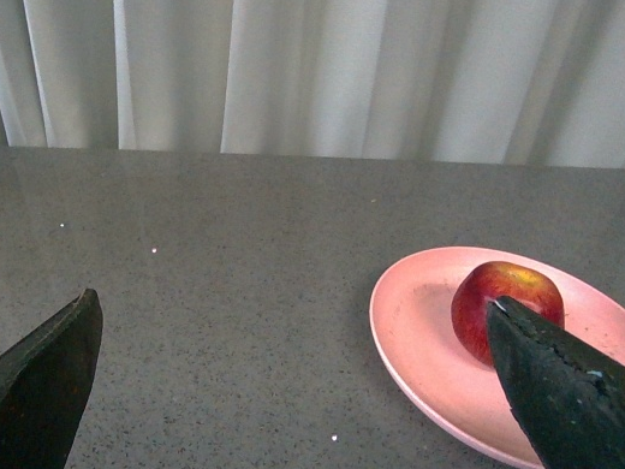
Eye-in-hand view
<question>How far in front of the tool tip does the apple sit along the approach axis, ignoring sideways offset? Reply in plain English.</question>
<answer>Ignoring sideways offset, the apple is ahead of the fingertips along the approach axis by 209 mm.</answer>
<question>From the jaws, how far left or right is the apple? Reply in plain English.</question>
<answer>The arm's lateral step to align the jaws with the apple is 180 mm to the right.</answer>
